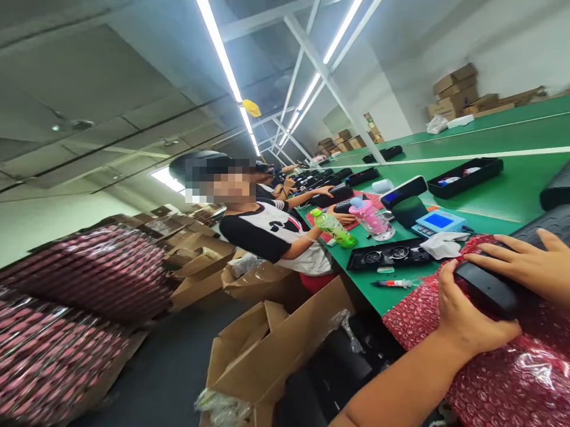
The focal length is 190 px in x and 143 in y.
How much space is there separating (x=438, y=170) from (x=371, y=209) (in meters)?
0.862

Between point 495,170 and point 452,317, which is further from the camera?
point 495,170

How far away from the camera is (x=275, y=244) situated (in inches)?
29.67

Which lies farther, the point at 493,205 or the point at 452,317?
the point at 493,205

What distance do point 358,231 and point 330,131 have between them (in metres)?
7.772

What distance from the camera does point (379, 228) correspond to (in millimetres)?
487

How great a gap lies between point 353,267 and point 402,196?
35.0 cm

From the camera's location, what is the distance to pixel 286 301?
4.266ft

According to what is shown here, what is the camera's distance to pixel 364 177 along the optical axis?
3.950 feet

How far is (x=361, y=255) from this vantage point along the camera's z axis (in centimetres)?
50.9

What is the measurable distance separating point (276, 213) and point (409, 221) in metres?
0.576

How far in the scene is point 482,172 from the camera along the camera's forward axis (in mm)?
439

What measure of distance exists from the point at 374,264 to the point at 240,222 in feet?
1.681

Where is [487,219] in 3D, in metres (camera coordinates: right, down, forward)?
(0.516, 0.021, 0.348)

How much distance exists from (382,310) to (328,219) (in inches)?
13.45

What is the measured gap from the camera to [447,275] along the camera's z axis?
0.679 ft

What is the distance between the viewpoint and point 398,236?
19.55 inches

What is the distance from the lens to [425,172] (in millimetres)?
962

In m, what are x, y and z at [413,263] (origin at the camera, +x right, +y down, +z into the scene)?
(0.294, 0.161, 0.371)

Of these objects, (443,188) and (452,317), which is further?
(443,188)

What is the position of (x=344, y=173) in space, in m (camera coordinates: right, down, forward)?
(0.526, -0.486, 1.639)
